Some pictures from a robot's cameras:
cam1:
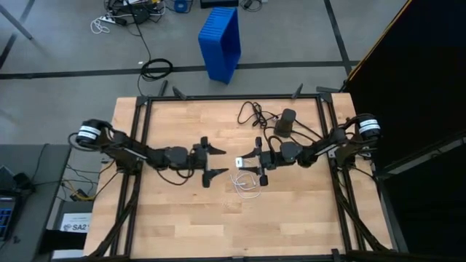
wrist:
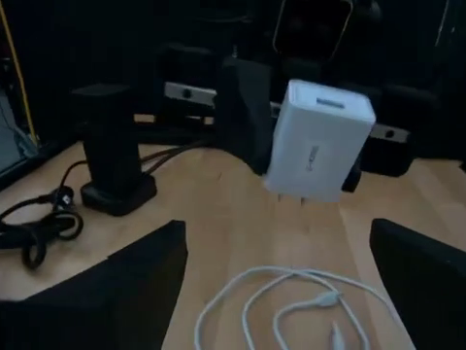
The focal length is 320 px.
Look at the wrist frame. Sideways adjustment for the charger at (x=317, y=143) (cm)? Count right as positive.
1.9
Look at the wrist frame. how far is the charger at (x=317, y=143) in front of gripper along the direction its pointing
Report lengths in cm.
3.6
